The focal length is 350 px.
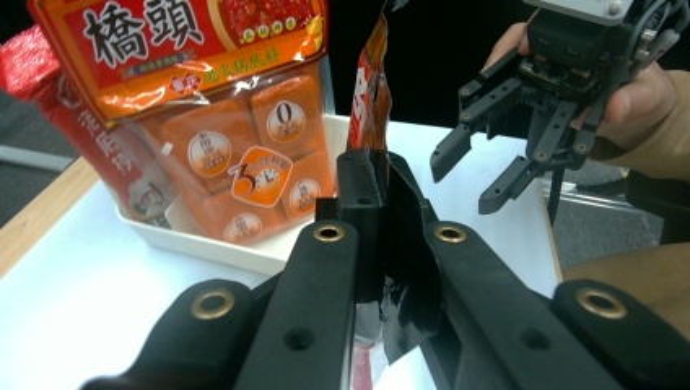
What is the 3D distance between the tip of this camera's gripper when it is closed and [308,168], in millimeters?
233

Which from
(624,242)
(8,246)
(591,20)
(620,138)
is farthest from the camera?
(624,242)

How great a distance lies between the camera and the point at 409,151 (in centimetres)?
44.7

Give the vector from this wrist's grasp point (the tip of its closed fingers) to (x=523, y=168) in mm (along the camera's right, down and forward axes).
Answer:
(104, -12, 108)

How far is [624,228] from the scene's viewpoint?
1217mm

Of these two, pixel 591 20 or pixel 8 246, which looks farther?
pixel 8 246

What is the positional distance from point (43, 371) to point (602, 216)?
1.506 m

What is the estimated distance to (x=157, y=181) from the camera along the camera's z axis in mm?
311

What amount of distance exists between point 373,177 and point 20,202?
164.9 cm

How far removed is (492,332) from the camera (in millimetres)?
53

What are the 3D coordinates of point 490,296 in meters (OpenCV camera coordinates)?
(0.025, 0.017, 0.060)

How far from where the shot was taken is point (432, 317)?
7.4cm

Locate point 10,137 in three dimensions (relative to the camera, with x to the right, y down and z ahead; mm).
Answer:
(-1420, -247, 1490)

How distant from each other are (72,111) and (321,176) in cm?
20.1

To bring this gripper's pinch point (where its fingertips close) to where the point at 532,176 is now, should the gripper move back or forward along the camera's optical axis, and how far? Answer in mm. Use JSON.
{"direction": "forward", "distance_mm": 112}

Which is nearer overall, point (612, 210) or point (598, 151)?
point (598, 151)

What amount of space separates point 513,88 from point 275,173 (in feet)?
0.658

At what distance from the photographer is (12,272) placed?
0.331 meters

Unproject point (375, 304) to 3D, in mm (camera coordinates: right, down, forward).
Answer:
(8, 29, 94)

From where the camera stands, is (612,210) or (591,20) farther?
(612,210)

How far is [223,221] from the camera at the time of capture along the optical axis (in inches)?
12.01

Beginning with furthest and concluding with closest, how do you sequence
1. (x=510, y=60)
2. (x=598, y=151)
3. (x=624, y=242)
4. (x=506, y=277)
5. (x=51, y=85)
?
(x=624, y=242), (x=598, y=151), (x=510, y=60), (x=51, y=85), (x=506, y=277)

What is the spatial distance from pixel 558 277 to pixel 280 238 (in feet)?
0.883

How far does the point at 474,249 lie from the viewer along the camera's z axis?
73 mm

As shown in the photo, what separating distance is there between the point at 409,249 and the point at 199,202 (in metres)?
0.248

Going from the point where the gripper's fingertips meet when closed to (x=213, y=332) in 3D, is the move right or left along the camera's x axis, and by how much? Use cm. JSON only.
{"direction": "left", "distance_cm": 2.5}

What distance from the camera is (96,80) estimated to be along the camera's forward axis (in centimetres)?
22.0
